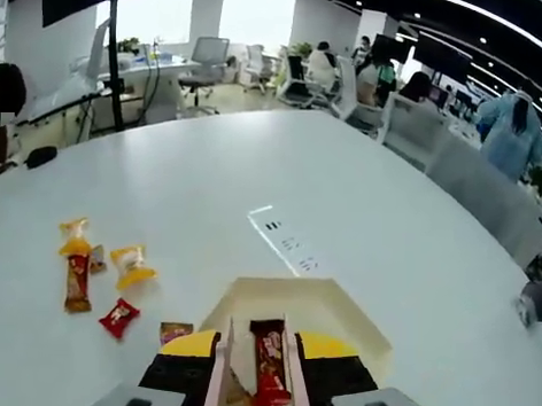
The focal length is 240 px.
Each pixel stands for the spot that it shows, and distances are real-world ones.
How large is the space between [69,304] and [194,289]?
16.3 cm

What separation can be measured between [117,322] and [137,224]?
16.4 cm

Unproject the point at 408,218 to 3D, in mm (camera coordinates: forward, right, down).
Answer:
(458, 293, 28)

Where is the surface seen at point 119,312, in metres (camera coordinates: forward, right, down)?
(0.205, -0.162, 0.116)

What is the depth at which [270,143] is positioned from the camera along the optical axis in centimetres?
60.2

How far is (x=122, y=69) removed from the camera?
1552mm

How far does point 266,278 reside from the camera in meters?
0.256

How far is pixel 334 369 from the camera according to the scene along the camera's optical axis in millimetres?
68

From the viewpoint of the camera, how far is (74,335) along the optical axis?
6.82 inches

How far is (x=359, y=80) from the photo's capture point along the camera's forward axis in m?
1.708

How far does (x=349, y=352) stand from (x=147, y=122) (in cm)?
259.3

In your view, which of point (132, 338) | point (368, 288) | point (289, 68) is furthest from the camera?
point (289, 68)

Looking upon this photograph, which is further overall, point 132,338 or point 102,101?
point 102,101

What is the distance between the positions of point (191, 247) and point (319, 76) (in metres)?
3.194

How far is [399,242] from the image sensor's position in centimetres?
39.3

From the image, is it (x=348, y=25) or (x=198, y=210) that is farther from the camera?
(x=348, y=25)

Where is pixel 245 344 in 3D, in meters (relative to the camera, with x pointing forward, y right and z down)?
(0.217, -0.025, 0.145)

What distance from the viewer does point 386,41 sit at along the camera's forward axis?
265.9cm

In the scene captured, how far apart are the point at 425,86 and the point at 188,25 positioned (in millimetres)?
4045

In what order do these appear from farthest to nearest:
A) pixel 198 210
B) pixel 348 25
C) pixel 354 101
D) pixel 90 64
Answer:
pixel 348 25, pixel 354 101, pixel 90 64, pixel 198 210

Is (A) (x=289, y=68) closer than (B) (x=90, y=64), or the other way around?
(B) (x=90, y=64)

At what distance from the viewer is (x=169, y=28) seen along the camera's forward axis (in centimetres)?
320.0

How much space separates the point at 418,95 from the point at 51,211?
1947mm
